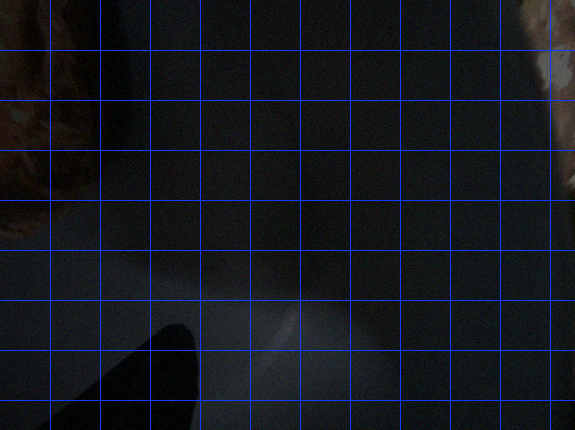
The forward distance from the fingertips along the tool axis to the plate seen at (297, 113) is 23mm.
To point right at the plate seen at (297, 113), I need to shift 6mm left and 37mm up.
